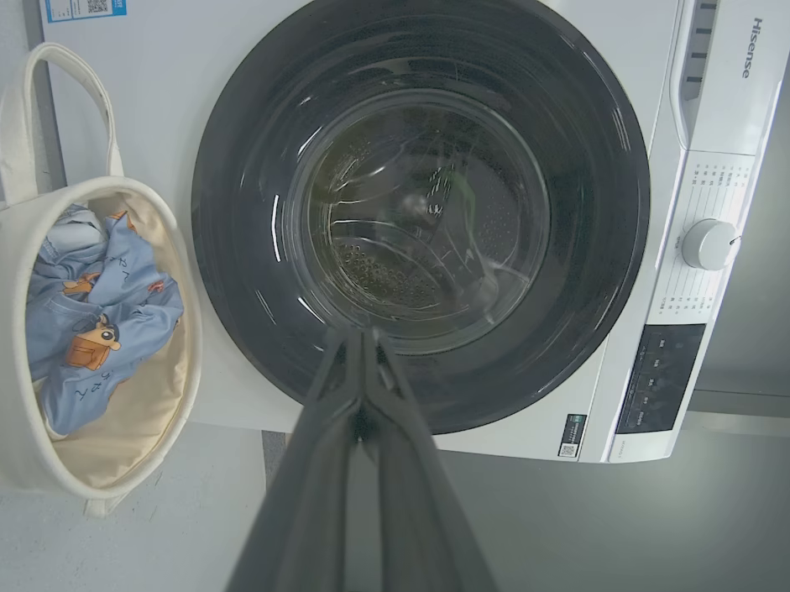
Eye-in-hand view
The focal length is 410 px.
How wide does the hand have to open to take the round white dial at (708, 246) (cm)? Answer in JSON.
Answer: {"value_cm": 5.9}
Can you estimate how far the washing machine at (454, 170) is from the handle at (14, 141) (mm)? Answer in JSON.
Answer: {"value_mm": 422}
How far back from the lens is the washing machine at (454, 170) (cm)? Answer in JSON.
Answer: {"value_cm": 49.1}
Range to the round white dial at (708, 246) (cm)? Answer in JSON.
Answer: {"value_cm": 43.8}
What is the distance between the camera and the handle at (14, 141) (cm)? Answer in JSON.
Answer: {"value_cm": 30.5}
